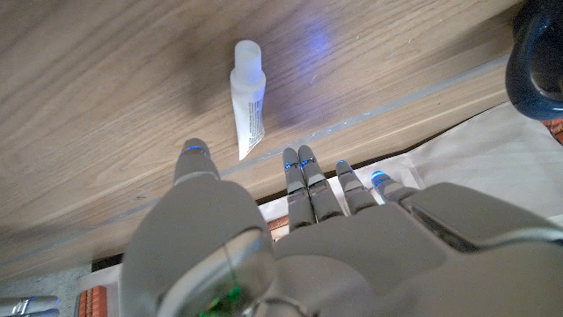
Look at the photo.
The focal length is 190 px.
Q1. Can you tell how far the white toothpaste tube at pixel x=249, y=97 is from the camera? Tell me briefly.
A1. Its depth is about 13.5 centimeters.

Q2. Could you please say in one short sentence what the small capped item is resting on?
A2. The small white tube is lying on a wooden surface.

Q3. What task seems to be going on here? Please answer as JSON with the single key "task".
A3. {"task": "a robot hand appears to be reaching for a small white tube"}

Q4. Which is nearer to us in this shot, the spot at pixel x=458, y=136 or the spot at pixel x=338, y=102? Tell me briefly.
A4. That would be the spot at pixel x=338, y=102.

Q5. Please determine how far apart the spot at pixel x=136, y=75 and the white toothpaste tube at pixel x=249, y=97 are. Tell me briefly.
A5. About 7.2 centimeters.

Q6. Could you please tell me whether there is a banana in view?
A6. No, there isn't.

